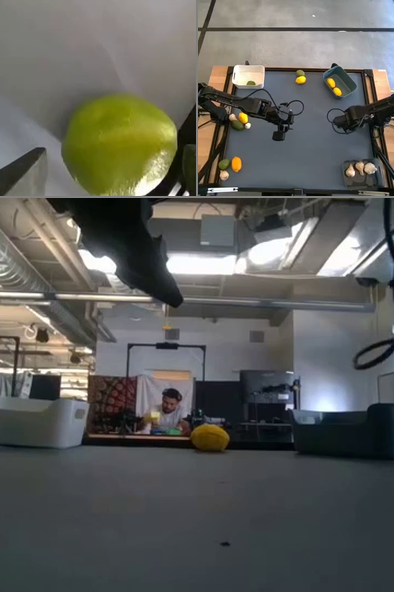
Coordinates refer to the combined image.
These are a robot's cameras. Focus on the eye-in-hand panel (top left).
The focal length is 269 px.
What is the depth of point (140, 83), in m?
0.15
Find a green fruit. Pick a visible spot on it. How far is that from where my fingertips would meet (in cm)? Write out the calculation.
Where the fingertips would meet: at (113, 160), depth ≈ 10.9 cm
Green fruit: at (119, 143), depth ≈ 11.1 cm
Forward = object depth - fingertip depth = 11.1 - 10.9 = 0.2 cm
Right of the fingertips ≈ 0.3 cm
Down from the fingertips ≈ -0.7 cm
Total distance = √(forward² + right² + down²) = √(0.2² + 0.3² + (-0.7)²) = 0.8 cm
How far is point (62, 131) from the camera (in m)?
0.15
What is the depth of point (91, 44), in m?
0.14
